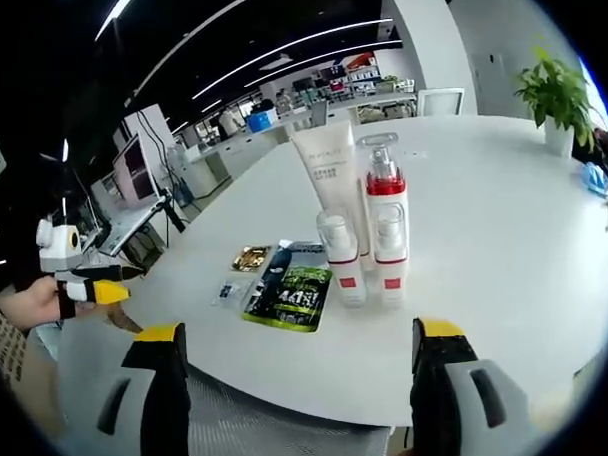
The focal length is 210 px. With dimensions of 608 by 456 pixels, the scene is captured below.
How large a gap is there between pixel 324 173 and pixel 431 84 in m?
2.670

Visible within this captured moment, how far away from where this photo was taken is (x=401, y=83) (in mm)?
3227

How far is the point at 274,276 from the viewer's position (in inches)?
12.31

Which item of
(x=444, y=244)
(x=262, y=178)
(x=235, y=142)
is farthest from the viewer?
(x=235, y=142)

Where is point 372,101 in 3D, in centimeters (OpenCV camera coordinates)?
(82.7, -151.1, 209.2)

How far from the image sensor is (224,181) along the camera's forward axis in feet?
11.691

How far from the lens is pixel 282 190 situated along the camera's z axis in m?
0.587

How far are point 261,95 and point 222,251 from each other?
5.615 m

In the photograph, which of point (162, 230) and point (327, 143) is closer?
point (327, 143)

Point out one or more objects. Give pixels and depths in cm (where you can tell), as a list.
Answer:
- white table [500,241]
- shorter red-and-white bottle [342,259]: 18.1 cm
- tall white tube [328,176]: 20.2 cm
- potted plant [555,91]
- red-and-white pump bottle [385,231]: 15.5 cm

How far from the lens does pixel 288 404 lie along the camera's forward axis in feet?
0.503

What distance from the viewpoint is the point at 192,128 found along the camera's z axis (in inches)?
177.11

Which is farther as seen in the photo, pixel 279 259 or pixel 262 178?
pixel 262 178

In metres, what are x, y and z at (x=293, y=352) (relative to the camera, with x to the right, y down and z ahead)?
(-0.011, 0.138, 0.205)

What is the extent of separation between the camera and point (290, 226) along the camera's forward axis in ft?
1.371

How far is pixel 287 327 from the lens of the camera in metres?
0.234

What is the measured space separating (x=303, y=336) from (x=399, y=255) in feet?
0.463

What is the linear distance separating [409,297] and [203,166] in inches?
149.68
